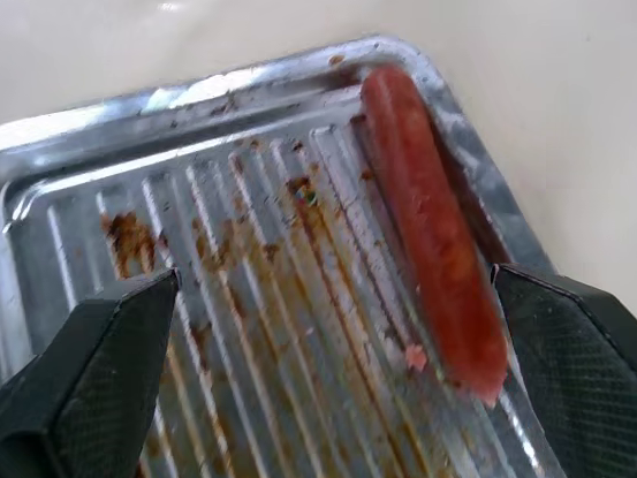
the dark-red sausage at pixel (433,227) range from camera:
133 millimeters
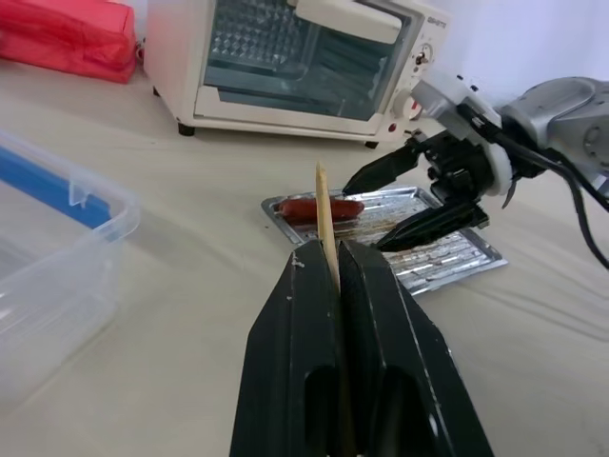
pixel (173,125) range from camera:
447 millimeters
